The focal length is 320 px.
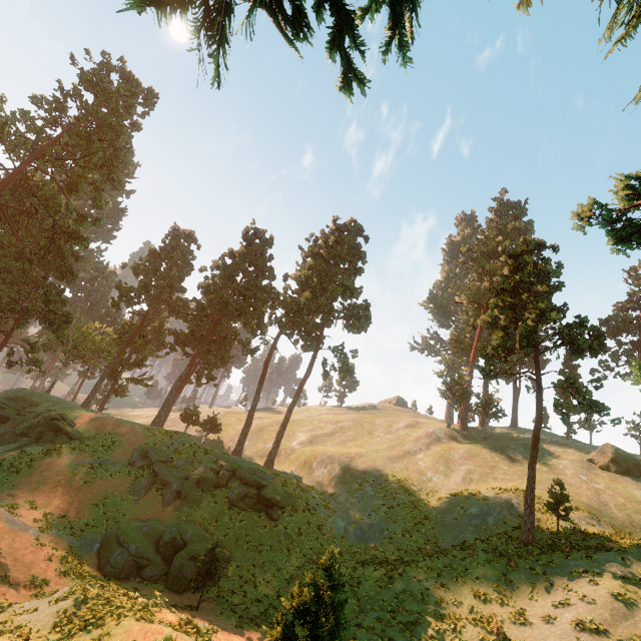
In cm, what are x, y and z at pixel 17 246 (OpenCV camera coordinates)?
(-4280, -1040, 4528)

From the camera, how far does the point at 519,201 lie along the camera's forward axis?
205 ft

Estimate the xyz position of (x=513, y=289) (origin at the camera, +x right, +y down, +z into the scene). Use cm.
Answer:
(1654, -262, 2750)

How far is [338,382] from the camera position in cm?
7569

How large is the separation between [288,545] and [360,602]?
7.06m

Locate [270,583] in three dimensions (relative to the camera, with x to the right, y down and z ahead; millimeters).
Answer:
(-3340, 17714, 21594)

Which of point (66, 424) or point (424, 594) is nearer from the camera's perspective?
point (424, 594)

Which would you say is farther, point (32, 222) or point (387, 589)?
point (32, 222)

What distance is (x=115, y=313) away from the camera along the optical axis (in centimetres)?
6838

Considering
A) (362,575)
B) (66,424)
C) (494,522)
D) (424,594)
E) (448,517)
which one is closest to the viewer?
(424,594)

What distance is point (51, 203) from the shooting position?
4231 cm

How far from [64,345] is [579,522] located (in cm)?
6427

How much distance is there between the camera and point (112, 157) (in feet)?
140

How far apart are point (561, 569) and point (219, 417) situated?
166ft

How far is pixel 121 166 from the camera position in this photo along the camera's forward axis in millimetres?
45844

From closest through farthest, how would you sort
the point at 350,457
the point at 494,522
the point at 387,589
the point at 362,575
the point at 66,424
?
the point at 387,589, the point at 362,575, the point at 494,522, the point at 66,424, the point at 350,457

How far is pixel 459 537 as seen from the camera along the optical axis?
2472 centimetres

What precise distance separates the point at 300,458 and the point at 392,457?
11.6 metres

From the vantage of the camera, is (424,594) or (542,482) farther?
(542,482)

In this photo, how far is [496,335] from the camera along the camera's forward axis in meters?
24.6

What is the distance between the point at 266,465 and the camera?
37281mm

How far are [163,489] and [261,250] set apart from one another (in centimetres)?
3042

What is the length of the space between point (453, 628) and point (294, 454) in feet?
96.4
